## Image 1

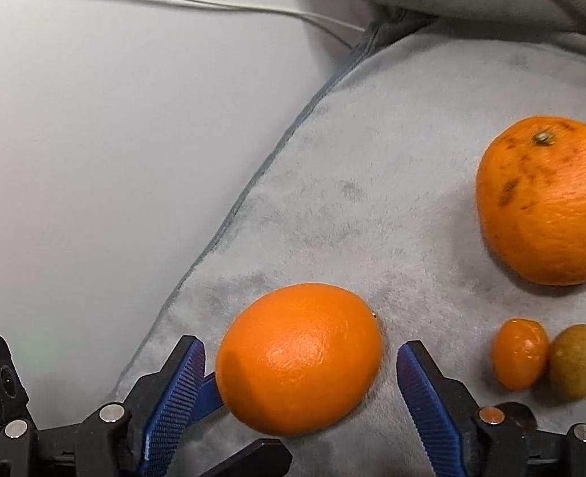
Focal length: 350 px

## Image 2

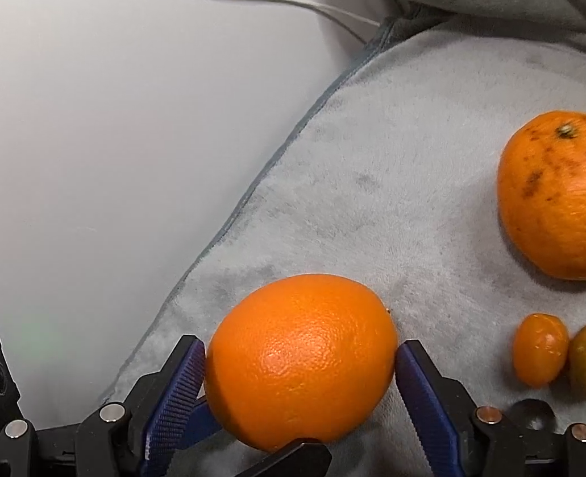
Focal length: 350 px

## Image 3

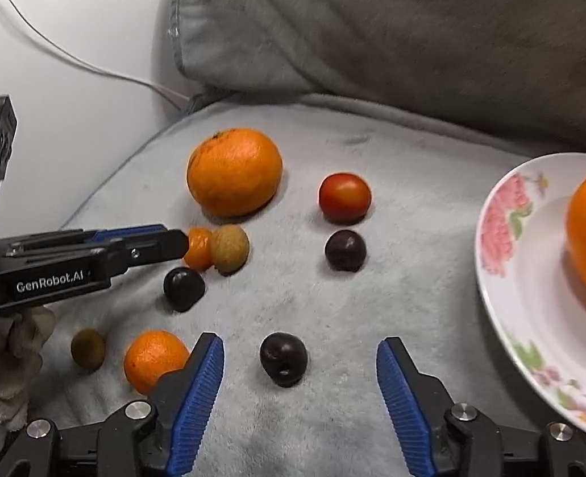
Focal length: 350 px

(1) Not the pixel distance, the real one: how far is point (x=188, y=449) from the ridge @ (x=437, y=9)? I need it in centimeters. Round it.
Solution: 27 centimetres
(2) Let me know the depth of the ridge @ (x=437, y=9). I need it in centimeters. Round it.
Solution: 19 centimetres
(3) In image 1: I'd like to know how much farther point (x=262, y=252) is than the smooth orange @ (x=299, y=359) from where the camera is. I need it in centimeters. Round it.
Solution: 11 centimetres
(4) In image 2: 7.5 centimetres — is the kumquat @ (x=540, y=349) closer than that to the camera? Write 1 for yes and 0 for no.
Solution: 0
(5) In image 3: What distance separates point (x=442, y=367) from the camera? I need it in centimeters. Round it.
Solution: 14 centimetres
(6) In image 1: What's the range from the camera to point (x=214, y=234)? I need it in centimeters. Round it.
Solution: 28 centimetres
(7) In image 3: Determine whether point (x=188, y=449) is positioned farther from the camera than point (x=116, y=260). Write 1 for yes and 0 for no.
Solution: 0
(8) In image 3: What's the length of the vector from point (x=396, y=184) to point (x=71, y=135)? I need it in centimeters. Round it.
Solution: 35 centimetres
